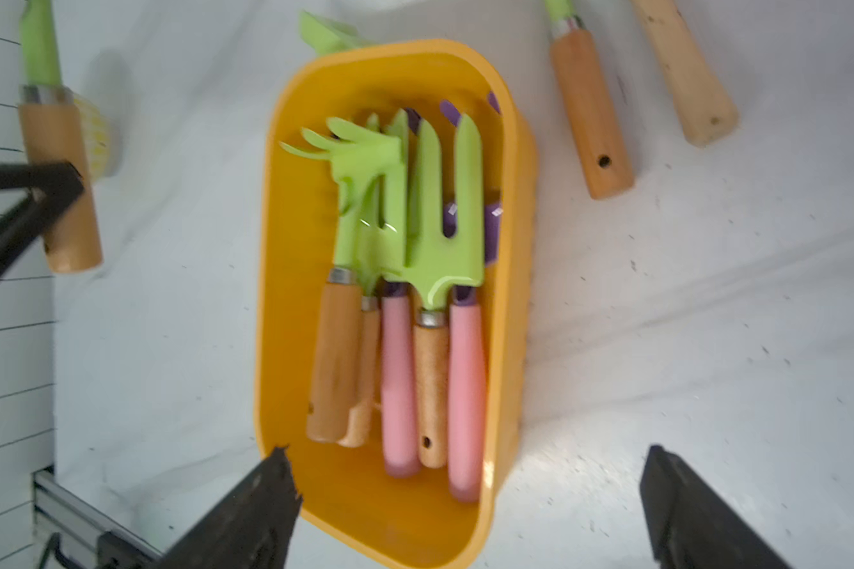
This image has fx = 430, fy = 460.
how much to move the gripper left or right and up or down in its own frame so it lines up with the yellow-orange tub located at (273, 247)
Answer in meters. Left 0.125 m and down 0.037 m.
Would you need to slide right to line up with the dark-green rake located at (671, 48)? Yes.
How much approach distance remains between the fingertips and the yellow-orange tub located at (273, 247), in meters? 0.168 m.
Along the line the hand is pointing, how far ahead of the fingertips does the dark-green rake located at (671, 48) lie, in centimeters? 15.2 cm.
